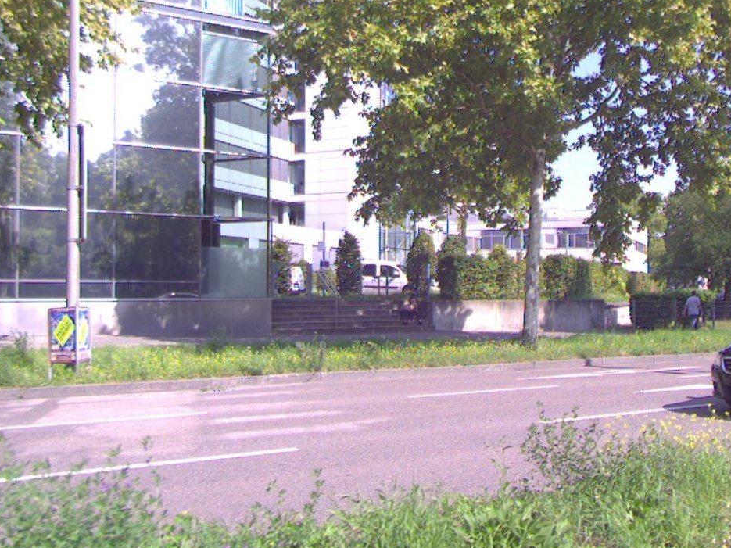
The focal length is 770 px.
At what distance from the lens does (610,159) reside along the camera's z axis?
2239 cm

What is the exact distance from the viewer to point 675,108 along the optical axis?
66.6 feet

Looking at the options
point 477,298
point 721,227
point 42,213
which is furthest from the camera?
point 721,227

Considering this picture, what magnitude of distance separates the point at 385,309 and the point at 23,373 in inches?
666

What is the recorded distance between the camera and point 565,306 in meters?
31.3

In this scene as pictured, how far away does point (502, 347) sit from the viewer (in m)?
16.5

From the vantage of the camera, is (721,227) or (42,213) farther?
(721,227)

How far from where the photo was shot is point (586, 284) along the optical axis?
121ft

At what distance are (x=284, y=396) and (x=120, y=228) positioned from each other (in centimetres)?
1430

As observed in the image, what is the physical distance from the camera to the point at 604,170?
21.1 meters

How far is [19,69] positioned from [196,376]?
6.69 meters

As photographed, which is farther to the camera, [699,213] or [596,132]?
[699,213]

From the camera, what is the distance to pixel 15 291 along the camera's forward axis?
71.3ft

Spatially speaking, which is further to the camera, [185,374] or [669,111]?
[669,111]

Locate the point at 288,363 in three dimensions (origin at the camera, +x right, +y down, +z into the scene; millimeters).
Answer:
(-1365, 1546, 14001)

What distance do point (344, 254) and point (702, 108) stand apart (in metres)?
14.3

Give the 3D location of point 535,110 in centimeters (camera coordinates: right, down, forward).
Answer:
(389, -359, 1745)

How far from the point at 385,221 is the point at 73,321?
31.2m

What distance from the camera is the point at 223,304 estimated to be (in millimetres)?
24405

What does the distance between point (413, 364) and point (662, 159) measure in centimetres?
1200

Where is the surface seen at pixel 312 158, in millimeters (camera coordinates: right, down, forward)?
(-4768, -10067, 70069)

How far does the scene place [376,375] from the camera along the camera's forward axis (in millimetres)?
13819

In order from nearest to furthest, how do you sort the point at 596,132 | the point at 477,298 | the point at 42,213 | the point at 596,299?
the point at 596,132 → the point at 42,213 → the point at 477,298 → the point at 596,299
